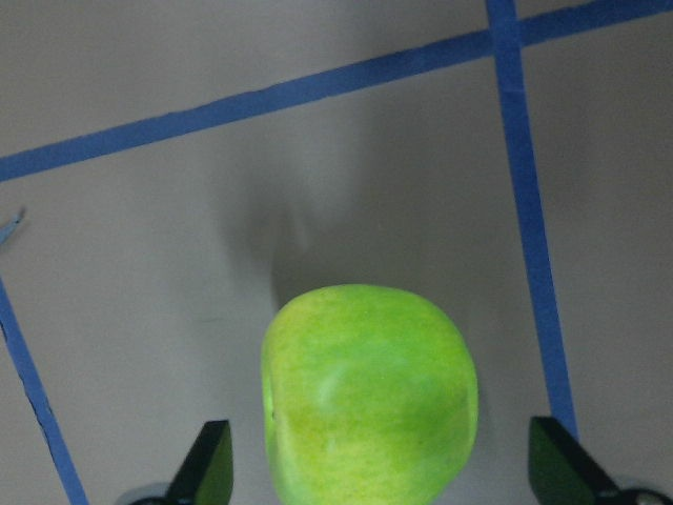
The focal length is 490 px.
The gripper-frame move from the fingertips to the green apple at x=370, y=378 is 2 mm left, 18 mm up and 3 mm back.
